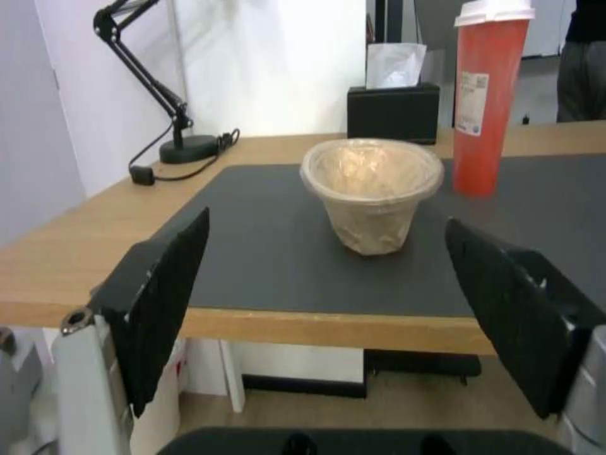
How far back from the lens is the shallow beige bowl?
0.395 m
